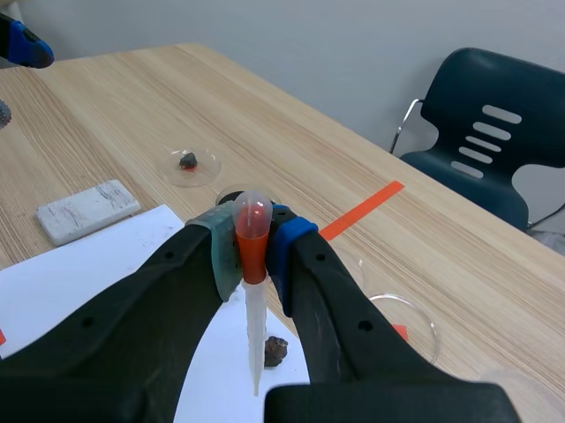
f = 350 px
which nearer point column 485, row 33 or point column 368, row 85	Point column 485, row 33
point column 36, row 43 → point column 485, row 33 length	45.4 inches
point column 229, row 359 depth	12.6 inches
